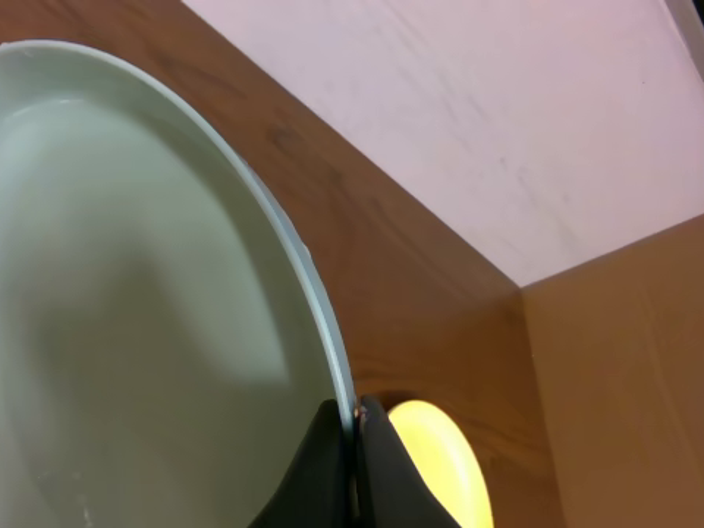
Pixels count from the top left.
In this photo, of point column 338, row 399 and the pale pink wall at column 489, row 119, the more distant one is the pale pink wall at column 489, row 119.
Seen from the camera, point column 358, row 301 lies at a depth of 52 cm.
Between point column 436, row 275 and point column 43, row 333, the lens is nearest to point column 43, row 333.
